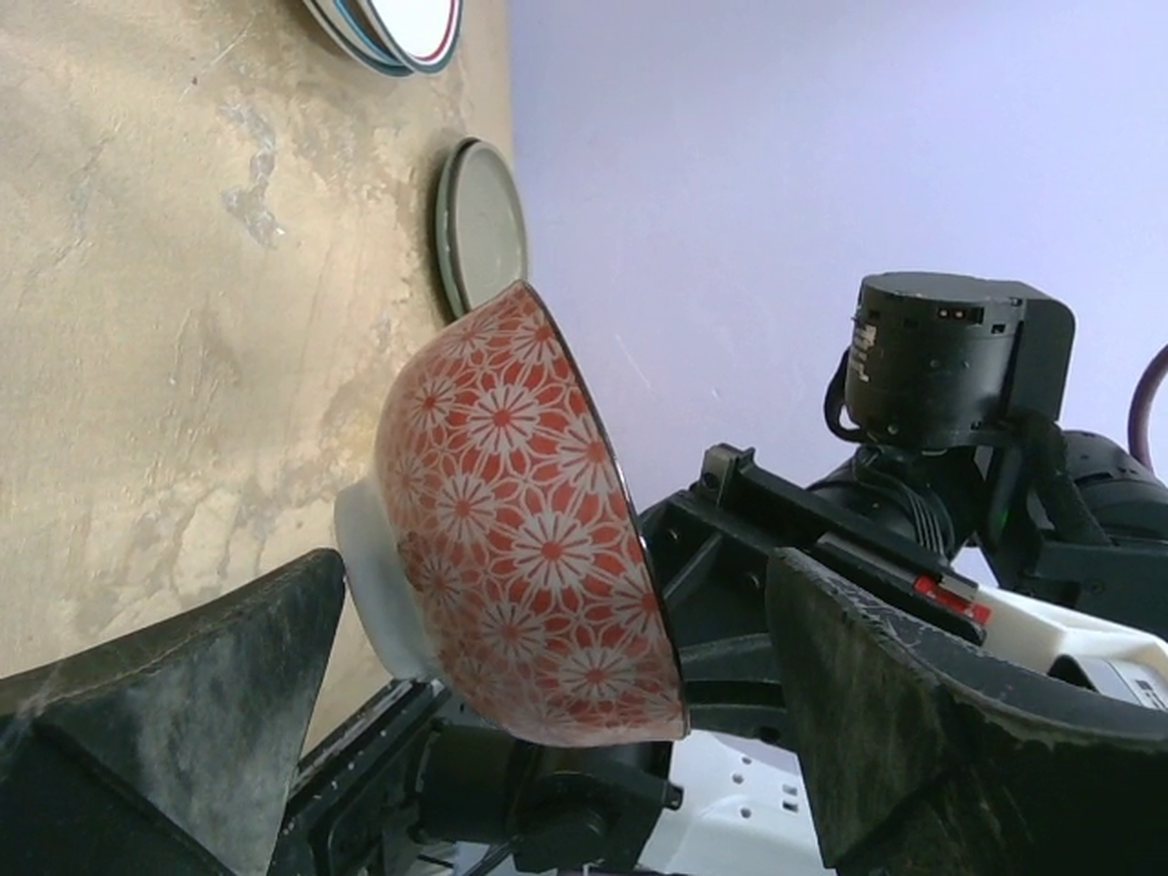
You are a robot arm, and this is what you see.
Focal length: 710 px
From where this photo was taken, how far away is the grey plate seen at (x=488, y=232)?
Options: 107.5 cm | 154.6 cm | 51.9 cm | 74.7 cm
51.9 cm
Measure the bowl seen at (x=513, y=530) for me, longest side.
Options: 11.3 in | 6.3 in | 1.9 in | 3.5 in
3.5 in
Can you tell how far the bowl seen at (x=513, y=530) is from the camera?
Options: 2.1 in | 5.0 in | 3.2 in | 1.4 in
5.0 in
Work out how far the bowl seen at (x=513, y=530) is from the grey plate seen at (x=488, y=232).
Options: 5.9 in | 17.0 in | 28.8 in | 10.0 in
17.0 in
